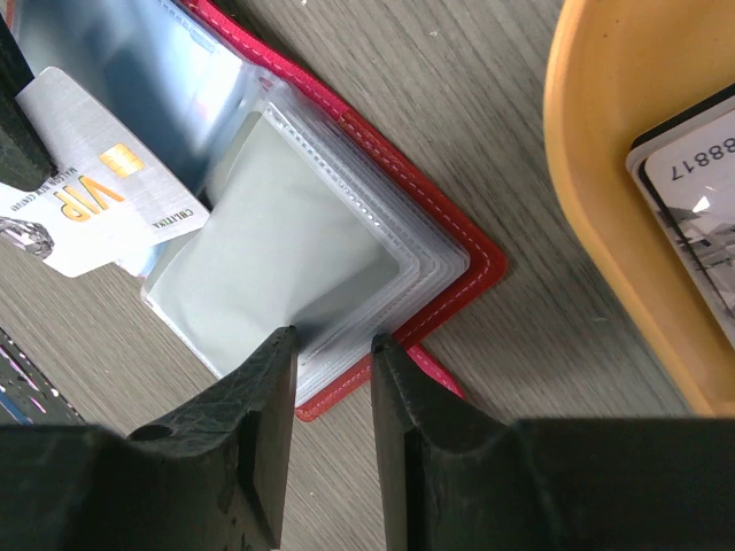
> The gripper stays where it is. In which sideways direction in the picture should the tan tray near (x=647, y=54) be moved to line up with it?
Left
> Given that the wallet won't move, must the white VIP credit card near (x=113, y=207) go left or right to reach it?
Right
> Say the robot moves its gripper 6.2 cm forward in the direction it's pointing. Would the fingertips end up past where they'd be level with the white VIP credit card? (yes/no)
Yes
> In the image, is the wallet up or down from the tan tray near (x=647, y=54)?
Down
